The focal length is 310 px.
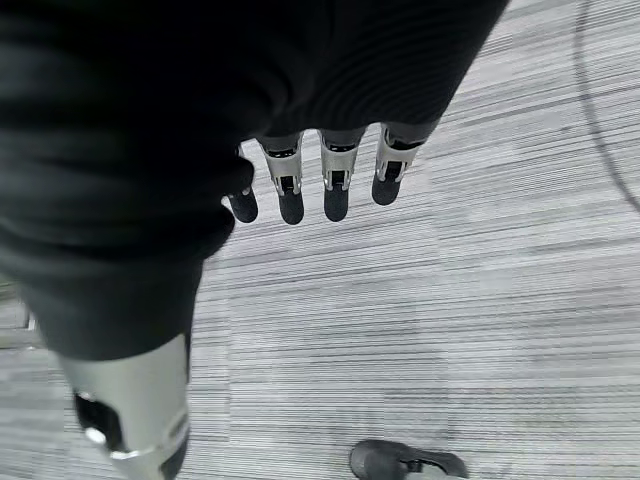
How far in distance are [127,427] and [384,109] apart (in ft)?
0.28

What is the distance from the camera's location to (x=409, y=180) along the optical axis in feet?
1.99

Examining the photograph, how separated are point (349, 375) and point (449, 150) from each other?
46.1 centimetres

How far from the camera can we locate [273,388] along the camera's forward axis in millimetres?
648

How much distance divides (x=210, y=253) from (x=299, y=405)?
0.64 metres

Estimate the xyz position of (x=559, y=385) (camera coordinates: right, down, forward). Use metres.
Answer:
(0.401, 0.200, 0.496)

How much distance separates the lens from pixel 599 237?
503 millimetres

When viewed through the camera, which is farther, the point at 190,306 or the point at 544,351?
the point at 544,351

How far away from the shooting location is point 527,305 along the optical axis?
1.710 ft

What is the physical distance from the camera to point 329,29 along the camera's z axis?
0.160 feet

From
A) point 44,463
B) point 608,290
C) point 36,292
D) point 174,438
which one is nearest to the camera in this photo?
point 36,292

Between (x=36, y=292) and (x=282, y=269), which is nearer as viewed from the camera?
(x=36, y=292)

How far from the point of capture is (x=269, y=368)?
655 mm

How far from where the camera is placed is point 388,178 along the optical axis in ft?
0.57

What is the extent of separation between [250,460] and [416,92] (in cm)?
74.4

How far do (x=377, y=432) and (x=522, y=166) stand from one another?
0.53 m

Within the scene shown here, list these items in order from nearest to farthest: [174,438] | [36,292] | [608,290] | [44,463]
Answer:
[36,292]
[174,438]
[608,290]
[44,463]

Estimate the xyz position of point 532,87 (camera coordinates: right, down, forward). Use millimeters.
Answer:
(403, -299, 555)

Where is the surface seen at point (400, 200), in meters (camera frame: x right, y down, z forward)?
(0.187, -0.109, 0.607)

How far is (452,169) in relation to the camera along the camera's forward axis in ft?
1.91

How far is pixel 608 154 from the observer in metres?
0.51

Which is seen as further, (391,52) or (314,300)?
(314,300)

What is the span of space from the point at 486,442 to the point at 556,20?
2.427 feet
